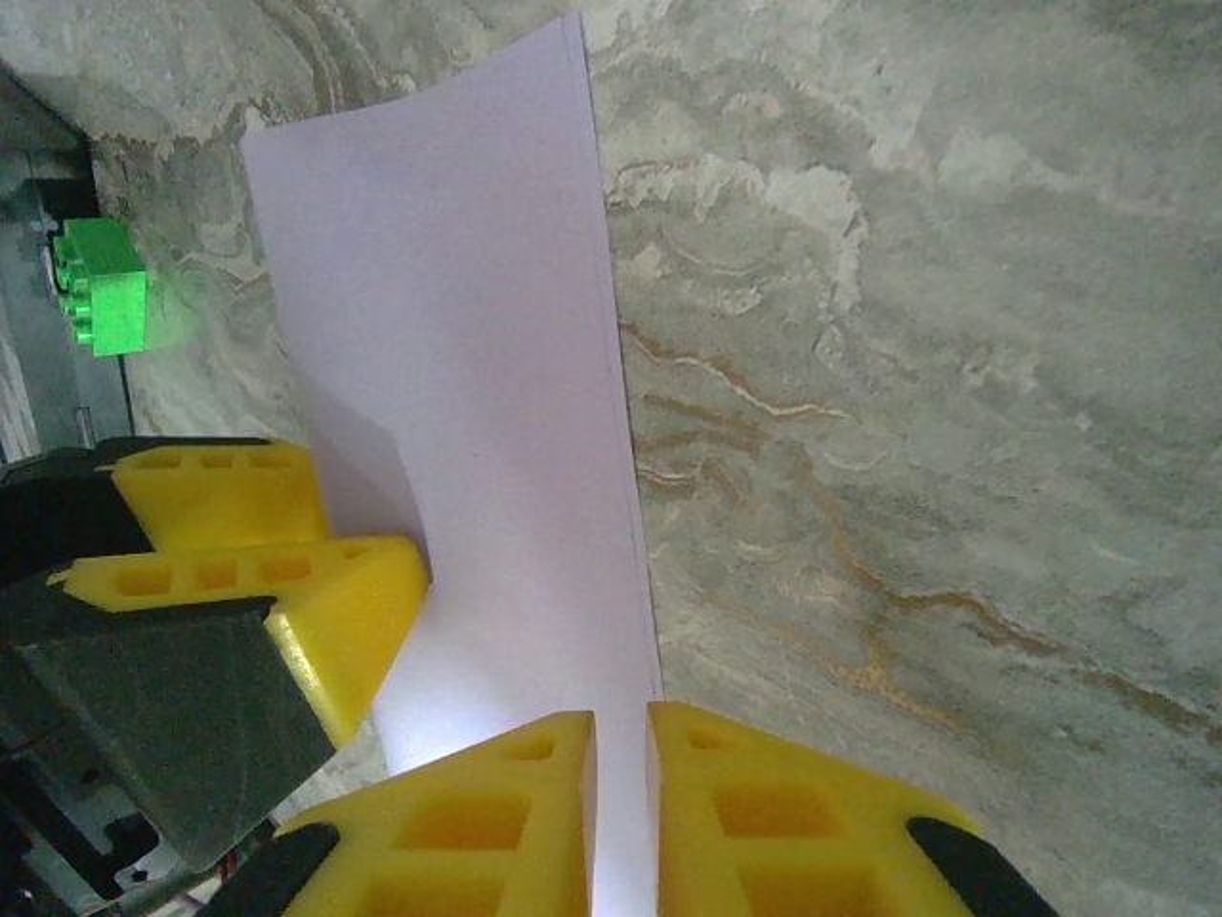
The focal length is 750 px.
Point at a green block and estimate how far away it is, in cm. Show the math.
Position in the image: (100, 268)
Endpoints: (95, 219), (108, 354)
Size in pixels = √((108 - 95)² + (354 - 219)²) = 136 px
True size ≈ 5.5 cm
Depth = focal length × true size / size in pixels = 750 × 5.5 / 136 = 30.3 cm
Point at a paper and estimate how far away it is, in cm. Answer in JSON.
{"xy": [434, 220], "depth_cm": 14.6}
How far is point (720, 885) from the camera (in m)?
0.055
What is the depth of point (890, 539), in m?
0.093
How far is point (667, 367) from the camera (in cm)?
11.2
